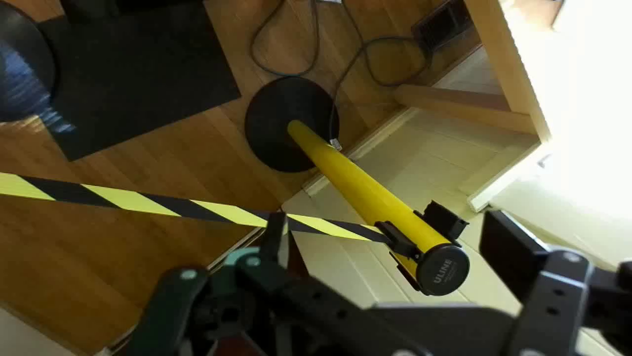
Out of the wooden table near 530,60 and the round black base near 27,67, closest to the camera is the wooden table.
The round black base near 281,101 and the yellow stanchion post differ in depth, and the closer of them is the yellow stanchion post.
